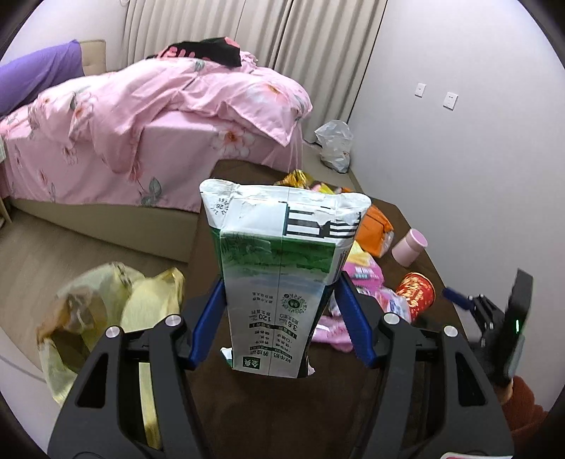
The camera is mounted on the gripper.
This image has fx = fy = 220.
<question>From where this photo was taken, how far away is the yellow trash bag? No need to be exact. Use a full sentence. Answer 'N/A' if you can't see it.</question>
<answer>The camera is separated from the yellow trash bag by 192 millimeters.</answer>
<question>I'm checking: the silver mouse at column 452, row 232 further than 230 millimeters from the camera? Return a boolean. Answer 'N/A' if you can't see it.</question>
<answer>N/A</answer>
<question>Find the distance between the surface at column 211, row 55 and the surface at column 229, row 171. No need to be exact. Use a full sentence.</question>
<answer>The segment joining the surface at column 211, row 55 and the surface at column 229, row 171 has a length of 529 millimeters.</answer>
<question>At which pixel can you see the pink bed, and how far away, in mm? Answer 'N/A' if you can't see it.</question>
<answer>column 151, row 126, 440 millimeters</answer>
